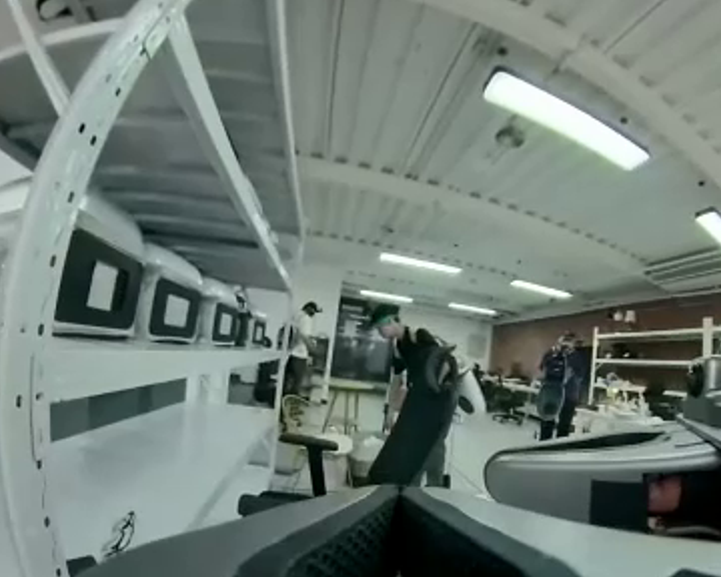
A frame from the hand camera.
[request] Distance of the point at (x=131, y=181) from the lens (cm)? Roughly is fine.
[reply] The camera is 75 cm from the point at (x=131, y=181).
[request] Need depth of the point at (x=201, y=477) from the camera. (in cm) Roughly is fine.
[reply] I'd say 73 cm.
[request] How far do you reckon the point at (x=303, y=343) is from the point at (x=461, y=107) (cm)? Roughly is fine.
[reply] Close to 366 cm.
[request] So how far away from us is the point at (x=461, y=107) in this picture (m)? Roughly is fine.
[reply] The depth is 2.03 m.
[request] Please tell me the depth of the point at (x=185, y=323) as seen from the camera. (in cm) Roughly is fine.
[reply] The depth is 83 cm.
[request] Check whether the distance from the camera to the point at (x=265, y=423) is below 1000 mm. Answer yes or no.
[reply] no
